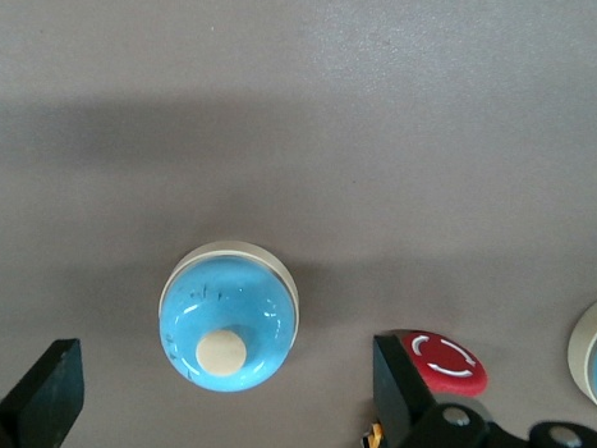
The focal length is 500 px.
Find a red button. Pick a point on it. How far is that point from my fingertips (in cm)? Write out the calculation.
Where the fingertips would meet: pixel (227, 346), depth ~ 16.4 cm
Red button: pixel (449, 368), depth ~ 20.8 cm
Forward = object depth - fingertip depth = 20.8 - 16.4 = 4.4 cm
Right of the fingertips ~ 9.1 cm
Down from the fingertips ~ 2.6 cm
Total distance = sqrt(forward**2 + right**2 + down**2) = sqrt(4.4**2 + 9.1**2 + 2.6**2) = 10.4 cm
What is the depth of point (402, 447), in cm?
9.0
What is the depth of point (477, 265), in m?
0.23
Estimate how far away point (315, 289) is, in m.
0.23
